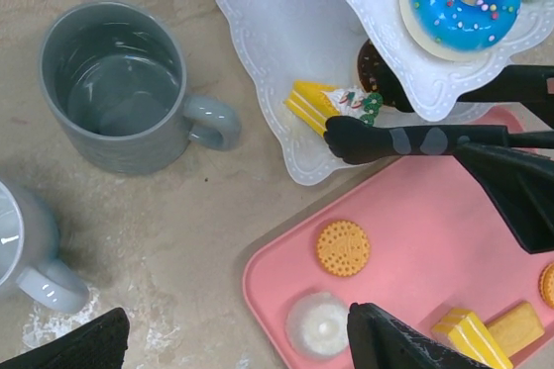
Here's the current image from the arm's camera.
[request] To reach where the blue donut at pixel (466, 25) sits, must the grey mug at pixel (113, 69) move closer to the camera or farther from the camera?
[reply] closer
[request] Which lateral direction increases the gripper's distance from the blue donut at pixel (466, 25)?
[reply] left
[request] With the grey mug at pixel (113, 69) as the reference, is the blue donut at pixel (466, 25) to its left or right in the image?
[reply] right
